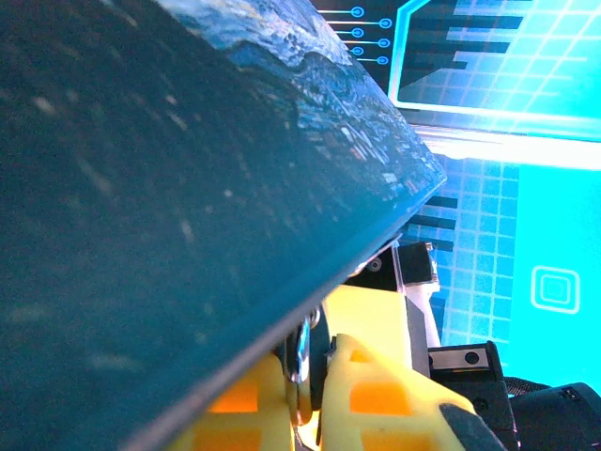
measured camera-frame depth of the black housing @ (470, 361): 0.164m
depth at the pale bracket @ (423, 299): 0.201m
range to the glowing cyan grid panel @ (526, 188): 0.687m
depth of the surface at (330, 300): 0.115m
